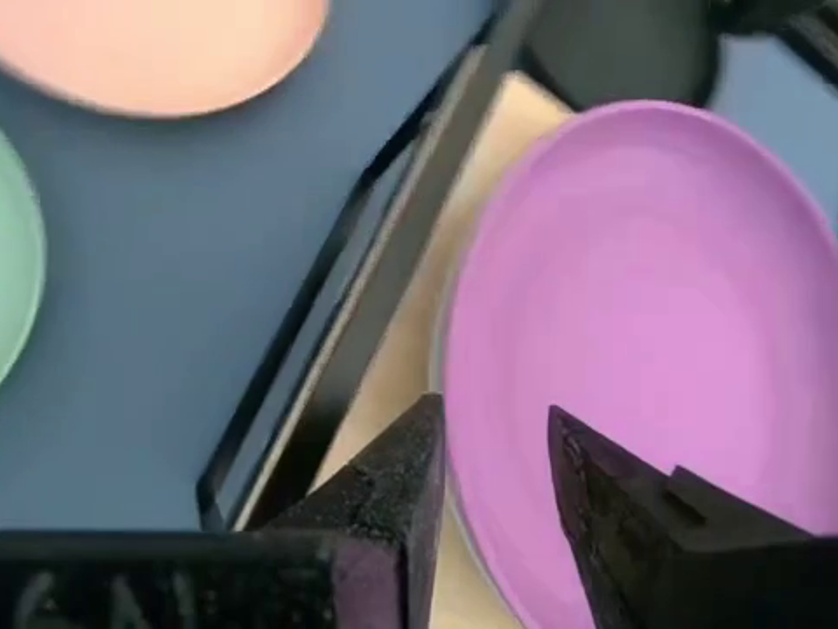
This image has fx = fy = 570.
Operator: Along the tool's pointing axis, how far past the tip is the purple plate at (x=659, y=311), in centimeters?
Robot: 10.6 cm from the fingertips.
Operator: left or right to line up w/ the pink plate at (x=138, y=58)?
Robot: I'm going with left.
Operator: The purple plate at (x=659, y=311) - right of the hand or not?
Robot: Yep
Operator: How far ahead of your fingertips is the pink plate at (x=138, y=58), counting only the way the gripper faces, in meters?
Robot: I'd say 0.227 m.
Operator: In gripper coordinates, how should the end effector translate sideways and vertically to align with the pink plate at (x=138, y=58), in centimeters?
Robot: Shift 16.5 cm left and 8.0 cm up.
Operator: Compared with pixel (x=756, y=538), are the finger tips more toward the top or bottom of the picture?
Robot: The finger tips are closer to the top edge than pixel (x=756, y=538).
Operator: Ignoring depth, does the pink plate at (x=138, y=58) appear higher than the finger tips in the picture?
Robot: Yep.
